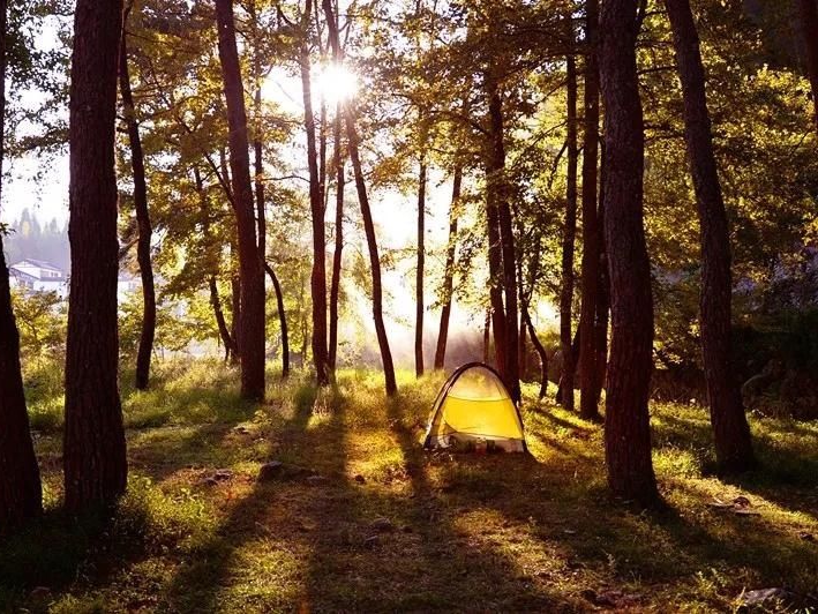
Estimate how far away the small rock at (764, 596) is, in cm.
485.9
